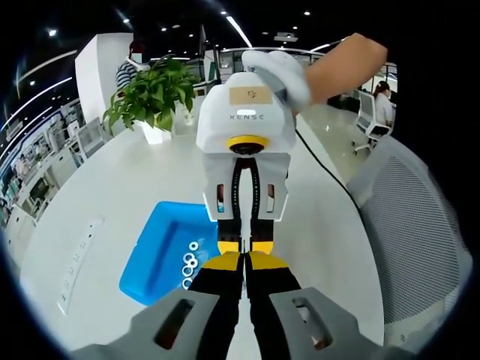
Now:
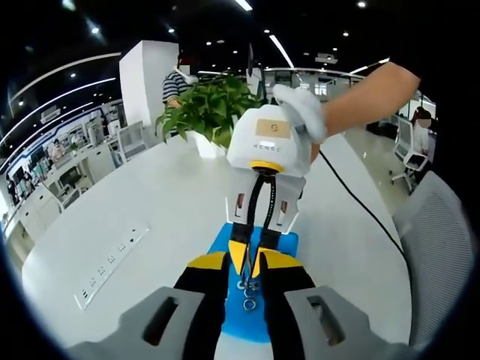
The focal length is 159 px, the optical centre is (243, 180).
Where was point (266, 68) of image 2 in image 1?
[223, 49]
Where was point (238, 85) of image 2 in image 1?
[178, 68]
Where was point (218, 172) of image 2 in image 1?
[163, 156]
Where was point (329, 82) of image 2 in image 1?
hidden
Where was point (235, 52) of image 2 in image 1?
[191, 35]
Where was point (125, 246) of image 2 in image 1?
[86, 242]
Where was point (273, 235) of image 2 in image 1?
moved
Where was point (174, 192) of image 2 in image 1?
[123, 182]
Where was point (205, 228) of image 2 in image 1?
[148, 212]
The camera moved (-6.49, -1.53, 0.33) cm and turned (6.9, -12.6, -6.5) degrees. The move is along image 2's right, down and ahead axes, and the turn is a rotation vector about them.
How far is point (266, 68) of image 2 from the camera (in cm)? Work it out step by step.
Match in image 1: (223, 49)
Lens distortion: too large to triangulate
Depth by eye ~ 474.1 cm
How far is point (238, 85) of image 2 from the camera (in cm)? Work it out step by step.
Match in image 1: (178, 68)
Lens distortion: too large to triangulate
Depth by eye ~ 51.7 cm
